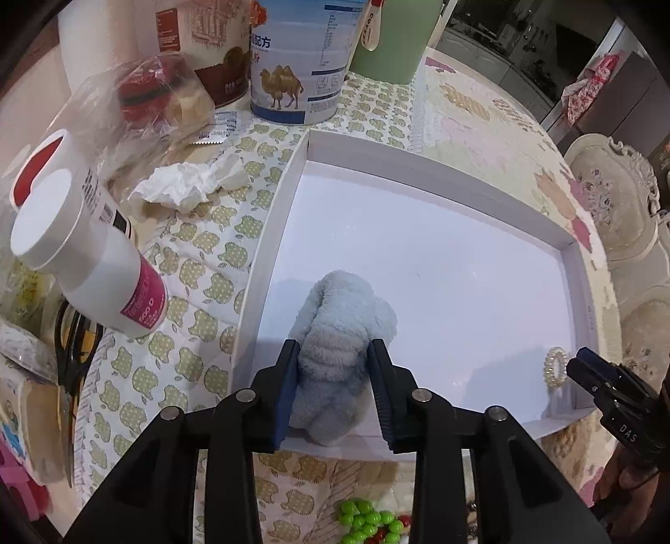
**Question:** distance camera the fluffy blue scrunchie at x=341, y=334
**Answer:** Approximately 11.0 centimeters.

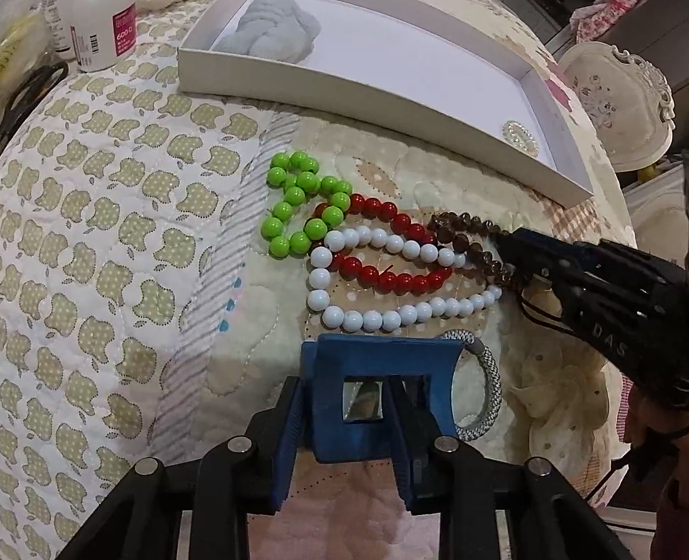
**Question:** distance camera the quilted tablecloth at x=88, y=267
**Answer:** Approximately 10.9 centimeters.

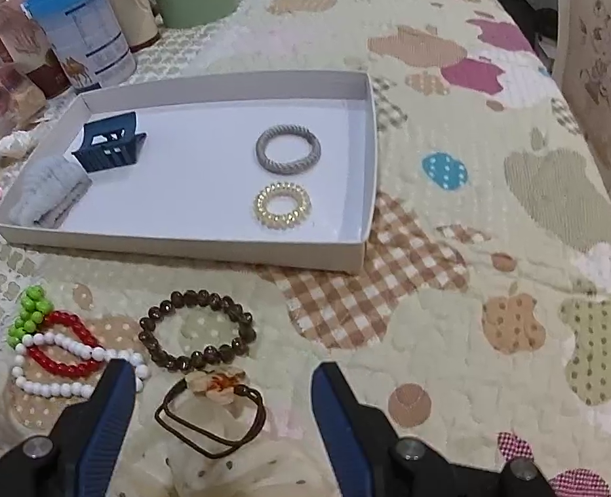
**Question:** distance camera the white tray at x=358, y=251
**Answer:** Approximately 25.0 centimeters.

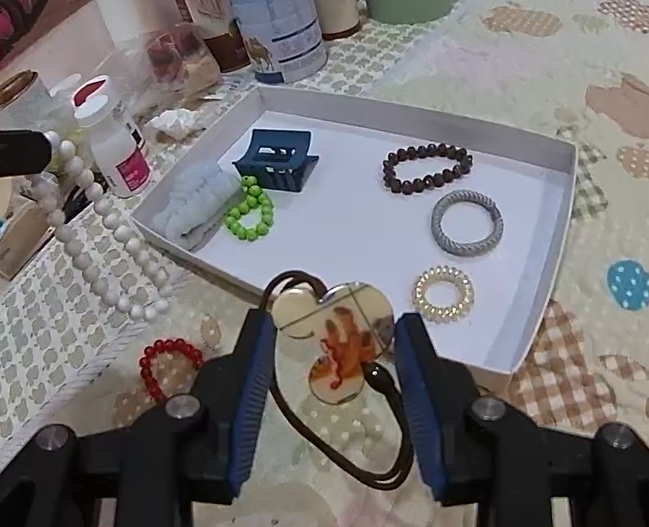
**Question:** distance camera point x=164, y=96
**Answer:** Approximately 50.4 centimeters.

